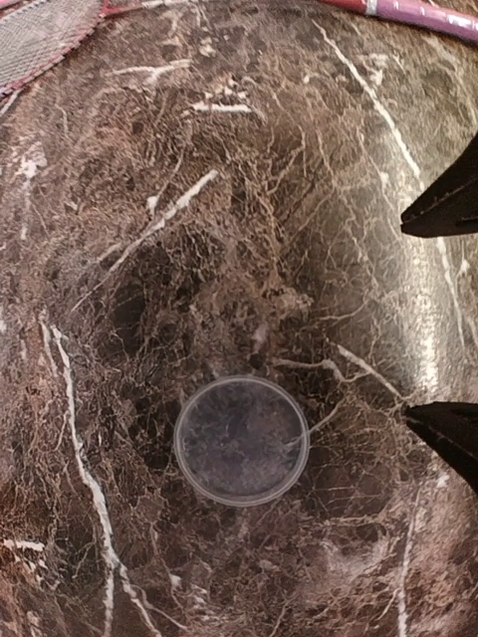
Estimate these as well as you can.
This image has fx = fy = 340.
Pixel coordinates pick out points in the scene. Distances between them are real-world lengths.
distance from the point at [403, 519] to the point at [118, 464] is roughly 16.0cm
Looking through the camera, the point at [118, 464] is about 16.9cm away.
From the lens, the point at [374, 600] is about 14.8cm away.
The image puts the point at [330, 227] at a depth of 17.9cm.
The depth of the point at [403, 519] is 15.5cm.
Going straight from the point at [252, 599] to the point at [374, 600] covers 7.4cm.
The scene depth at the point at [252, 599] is 15.4cm.
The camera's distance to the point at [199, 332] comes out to 17.5cm.
